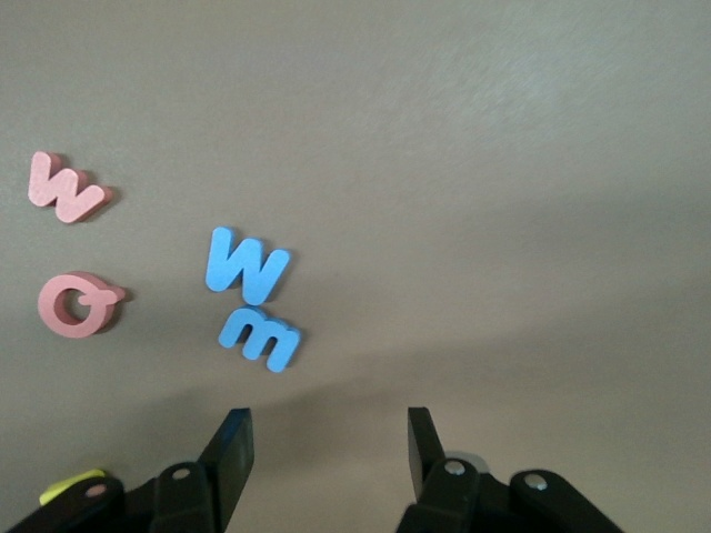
> gripper-frame offset to the blue letter @ 264,328? Measure in millimetres. Reply in plain English.
Head 36 mm to the left, 23 mm up and 58 mm forward.
